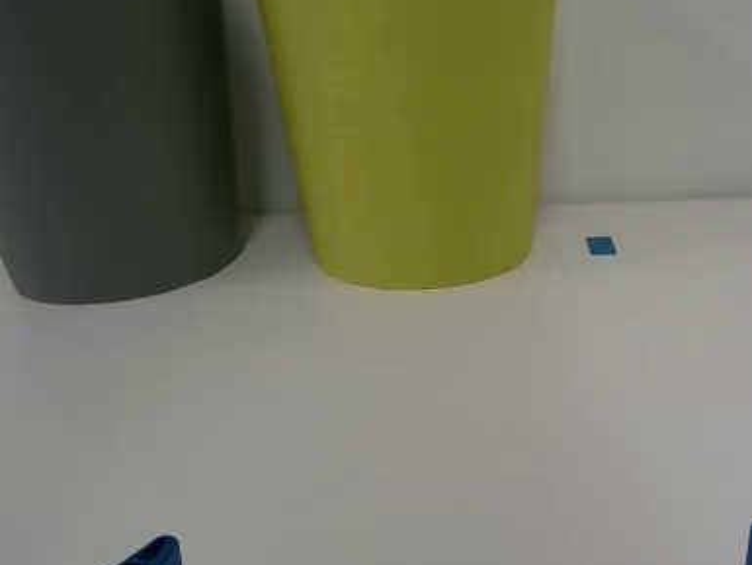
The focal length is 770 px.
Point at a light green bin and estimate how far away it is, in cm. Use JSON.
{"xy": [411, 71], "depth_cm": 43.3}
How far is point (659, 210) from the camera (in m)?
0.64
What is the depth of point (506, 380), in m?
0.39
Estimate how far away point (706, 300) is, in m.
0.47
